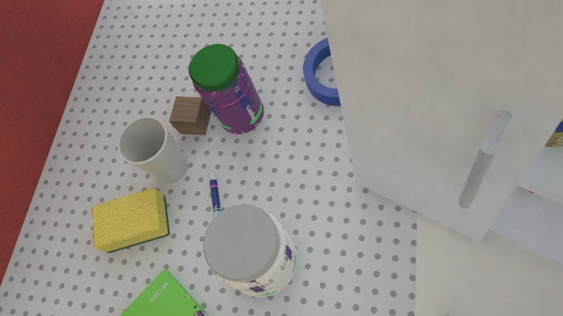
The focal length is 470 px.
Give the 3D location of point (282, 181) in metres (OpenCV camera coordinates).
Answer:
(0.001, 0.031, 0.623)

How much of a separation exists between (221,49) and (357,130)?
21.5 centimetres

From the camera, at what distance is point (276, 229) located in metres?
0.493

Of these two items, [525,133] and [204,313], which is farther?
[204,313]

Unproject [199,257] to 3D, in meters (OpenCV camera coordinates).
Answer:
(-0.105, 0.127, 0.605)

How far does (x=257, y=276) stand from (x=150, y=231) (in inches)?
7.20

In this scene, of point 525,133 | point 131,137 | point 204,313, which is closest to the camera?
point 525,133

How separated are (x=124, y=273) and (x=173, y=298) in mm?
86

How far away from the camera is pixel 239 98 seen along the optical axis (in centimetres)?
58.7

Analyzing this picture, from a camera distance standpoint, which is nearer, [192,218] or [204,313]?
[204,313]

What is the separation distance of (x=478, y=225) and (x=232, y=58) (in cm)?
33.1

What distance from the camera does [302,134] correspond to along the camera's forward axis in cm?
64.5

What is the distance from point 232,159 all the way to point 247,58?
168 millimetres

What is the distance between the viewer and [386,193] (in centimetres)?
56.7

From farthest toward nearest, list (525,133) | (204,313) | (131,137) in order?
(131,137) → (204,313) → (525,133)

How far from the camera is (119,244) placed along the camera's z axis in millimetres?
613

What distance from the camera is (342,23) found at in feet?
1.022

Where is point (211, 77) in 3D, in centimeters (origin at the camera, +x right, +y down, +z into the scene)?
(-8.2, -9.5, 55.7)

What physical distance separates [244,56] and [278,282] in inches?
13.93

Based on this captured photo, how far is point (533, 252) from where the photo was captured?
1.696ft

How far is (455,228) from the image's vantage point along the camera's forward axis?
538mm

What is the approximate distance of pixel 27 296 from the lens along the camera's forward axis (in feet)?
2.078
